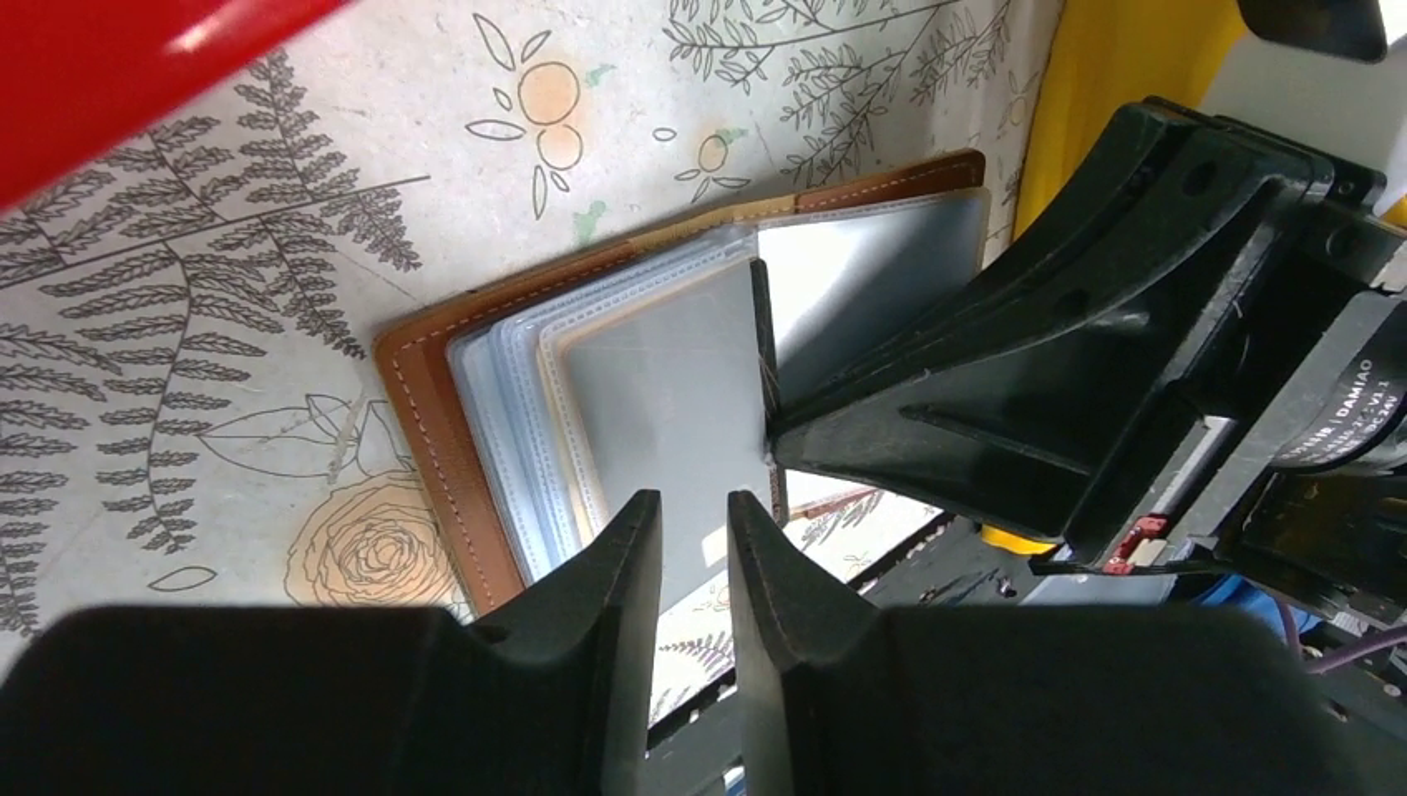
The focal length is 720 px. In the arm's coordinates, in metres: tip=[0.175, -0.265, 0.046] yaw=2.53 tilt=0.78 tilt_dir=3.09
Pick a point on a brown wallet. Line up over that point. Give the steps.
Brown wallet: pixel (412, 364)
Spot straight below the gripper: (635, 452)
Error right in the image ≈ -0.042 m
Error up in the image ≈ 0.030 m
Image right, in the arm's axes = (cos(yaw), sin(yaw)) = (cos(2.53), sin(2.53)) = (-0.819, 0.574)
Image up, in the arm's axes = (-sin(yaw), cos(yaw)) = (-0.574, -0.819)
Move = error right × image right + error up × image up = -0.042 × (-0.819, 0.574) + 0.030 × (-0.574, -0.819) = (0.017, -0.049) m
Target = tip + move = (0.175, -0.265) + (0.017, -0.049) = (0.192, -0.314) m
Length of the move = √(0.017² + (-0.049)²) = 0.052 m
Lined up to begin with (within 0.02 m)? 0.052 ≥ 0.02, so no
